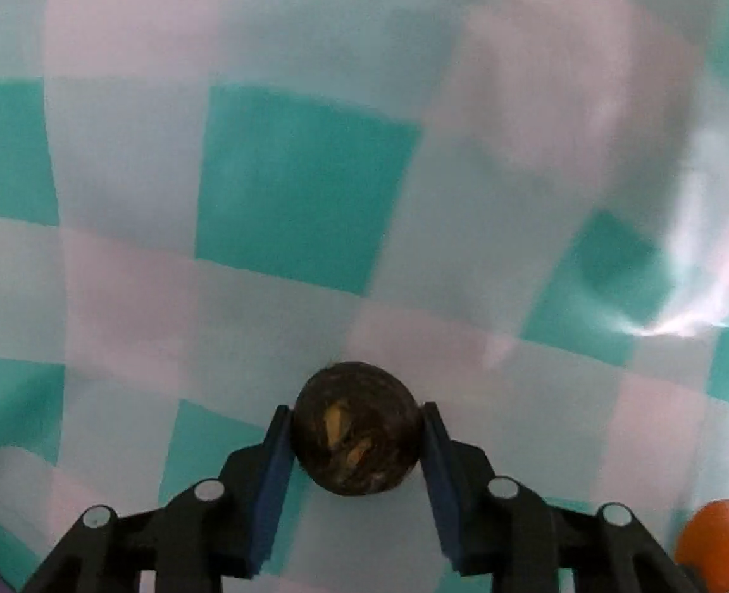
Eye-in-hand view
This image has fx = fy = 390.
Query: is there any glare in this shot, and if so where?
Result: yes, there's a bright shiny patch over on the right side.
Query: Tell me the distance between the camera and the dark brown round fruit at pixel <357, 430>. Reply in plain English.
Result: 10.1 cm from the camera.
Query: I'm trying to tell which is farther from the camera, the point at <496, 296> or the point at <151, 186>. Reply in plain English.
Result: The point at <496, 296> is the more distant one.
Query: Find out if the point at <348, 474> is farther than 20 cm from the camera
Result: no
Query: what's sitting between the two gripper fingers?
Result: a dark brown round object is between the gripper fingers.
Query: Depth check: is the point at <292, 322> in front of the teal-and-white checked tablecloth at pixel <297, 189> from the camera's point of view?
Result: no
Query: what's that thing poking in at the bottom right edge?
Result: it's part of a rounded orange object, mostly cut off by the edge of the photo.
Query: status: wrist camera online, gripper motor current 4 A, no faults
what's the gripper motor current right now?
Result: 4 A
